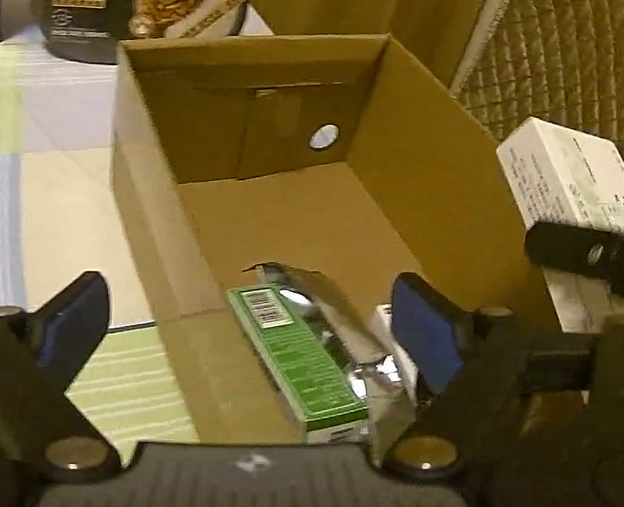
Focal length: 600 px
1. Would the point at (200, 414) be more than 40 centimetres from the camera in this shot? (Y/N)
N
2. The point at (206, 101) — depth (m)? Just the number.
0.398
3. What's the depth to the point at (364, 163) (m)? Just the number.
0.499
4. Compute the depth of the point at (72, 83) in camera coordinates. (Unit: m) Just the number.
0.497
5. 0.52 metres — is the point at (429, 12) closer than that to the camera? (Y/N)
N
